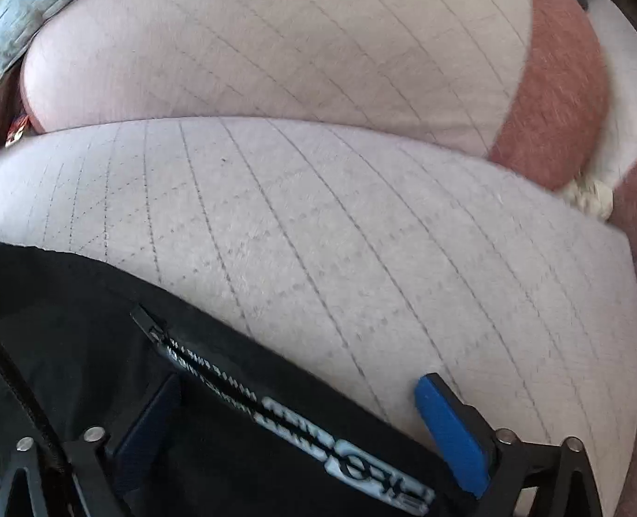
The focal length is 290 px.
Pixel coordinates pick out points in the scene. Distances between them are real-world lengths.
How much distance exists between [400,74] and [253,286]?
184 mm

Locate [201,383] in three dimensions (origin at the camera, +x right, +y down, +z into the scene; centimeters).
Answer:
(-4.3, 4.6, 9.2)

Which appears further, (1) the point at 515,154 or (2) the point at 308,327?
(1) the point at 515,154

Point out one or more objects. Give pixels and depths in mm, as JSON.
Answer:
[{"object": "pants", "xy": [69, 334], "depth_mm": 95}]

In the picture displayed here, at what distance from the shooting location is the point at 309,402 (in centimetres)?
8.7

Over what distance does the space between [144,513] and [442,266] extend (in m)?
0.167

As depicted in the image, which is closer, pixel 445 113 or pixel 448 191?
pixel 448 191

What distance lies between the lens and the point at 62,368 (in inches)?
3.39

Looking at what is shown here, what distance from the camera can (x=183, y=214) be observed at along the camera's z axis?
0.468 ft

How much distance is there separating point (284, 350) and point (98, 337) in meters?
0.087

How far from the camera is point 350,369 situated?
0.344 ft

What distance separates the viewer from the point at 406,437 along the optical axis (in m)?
0.082

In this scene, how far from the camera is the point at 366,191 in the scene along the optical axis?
148 millimetres

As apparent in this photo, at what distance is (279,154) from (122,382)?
5.81 inches

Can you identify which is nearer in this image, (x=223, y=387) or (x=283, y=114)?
(x=223, y=387)

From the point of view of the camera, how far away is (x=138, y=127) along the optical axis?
0.196 meters

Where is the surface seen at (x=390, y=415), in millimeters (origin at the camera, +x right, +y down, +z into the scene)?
(29, 60, 96)

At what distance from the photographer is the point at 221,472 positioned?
0.075 m
